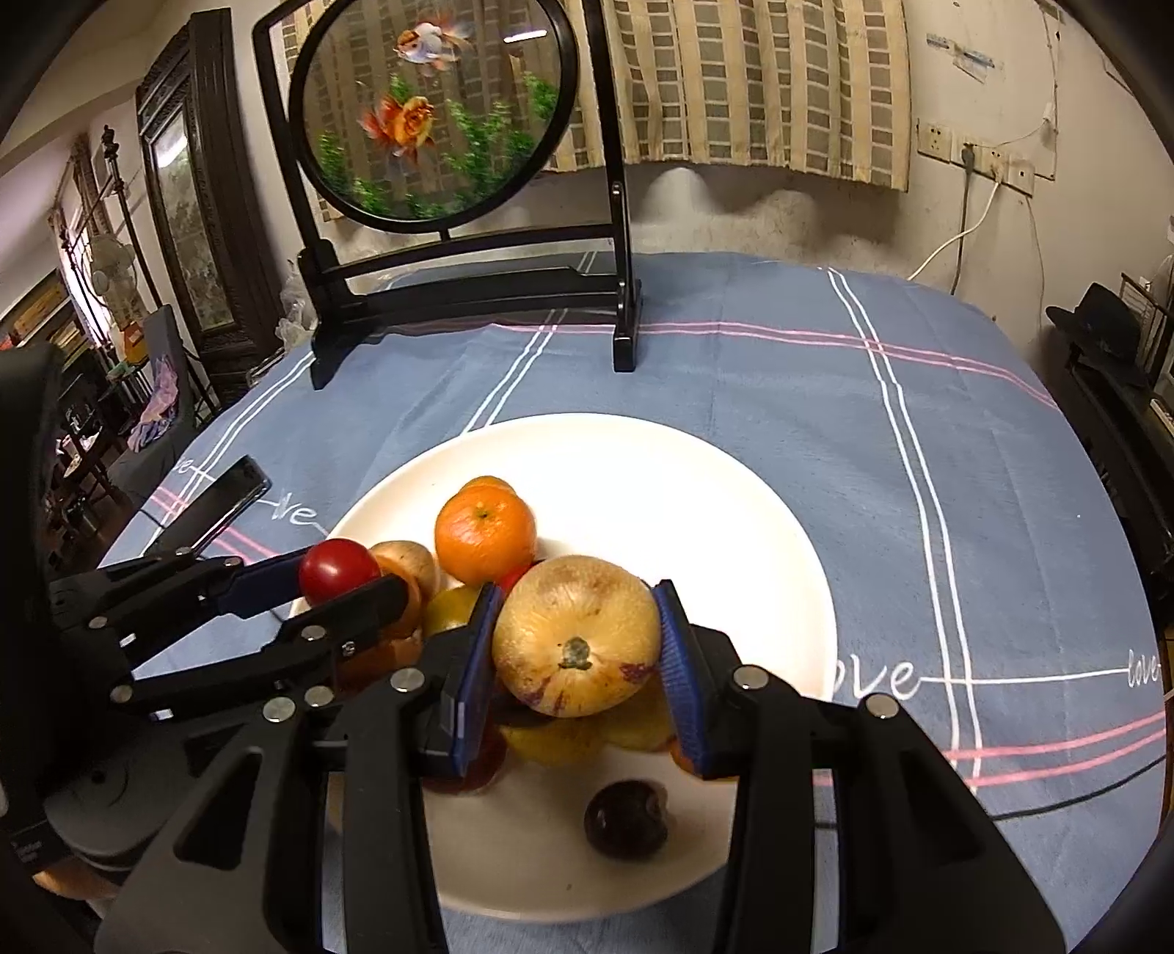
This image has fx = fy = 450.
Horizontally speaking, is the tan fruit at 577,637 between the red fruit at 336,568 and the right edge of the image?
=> yes
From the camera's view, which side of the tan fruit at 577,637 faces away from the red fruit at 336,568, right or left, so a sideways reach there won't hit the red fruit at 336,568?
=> right
